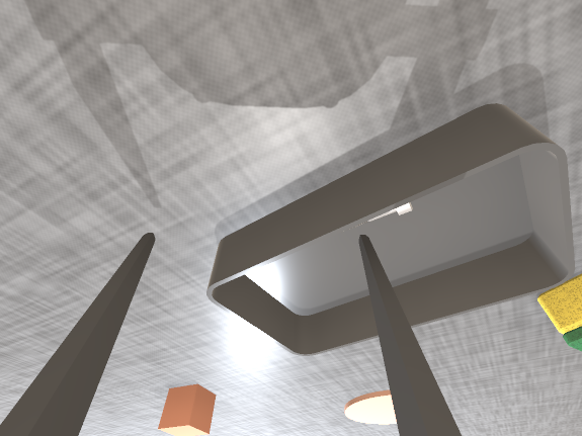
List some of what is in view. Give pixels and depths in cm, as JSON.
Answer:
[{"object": "tray", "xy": [420, 249], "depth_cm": 13.6}, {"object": "coaster", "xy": [371, 408], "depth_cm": 28.9}, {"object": "cube", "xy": [187, 411], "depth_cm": 24.5}]

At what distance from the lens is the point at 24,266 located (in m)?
0.15

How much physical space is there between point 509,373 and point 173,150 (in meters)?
0.29

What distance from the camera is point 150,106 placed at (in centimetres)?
9.5

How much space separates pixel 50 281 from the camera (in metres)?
0.16

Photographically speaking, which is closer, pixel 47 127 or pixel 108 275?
pixel 47 127

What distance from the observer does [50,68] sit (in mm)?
88

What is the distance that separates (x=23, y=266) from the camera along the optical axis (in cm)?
15.1

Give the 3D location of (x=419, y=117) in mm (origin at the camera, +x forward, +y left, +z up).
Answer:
(97, -42, 33)

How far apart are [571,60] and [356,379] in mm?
246

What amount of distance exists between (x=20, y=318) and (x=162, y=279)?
0.342ft

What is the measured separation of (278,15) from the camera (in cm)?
7.8

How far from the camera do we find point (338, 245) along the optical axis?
0.13 meters

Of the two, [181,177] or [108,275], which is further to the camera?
[108,275]

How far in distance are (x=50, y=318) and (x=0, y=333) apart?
0.05 m

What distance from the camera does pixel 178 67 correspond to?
87 millimetres

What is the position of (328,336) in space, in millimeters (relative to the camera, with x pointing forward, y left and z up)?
(160, -20, -62)
